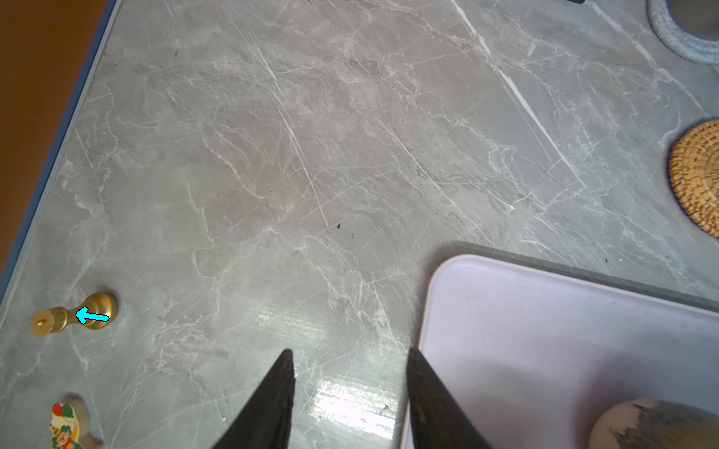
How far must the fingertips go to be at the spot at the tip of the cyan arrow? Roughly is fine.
approximately 249 mm
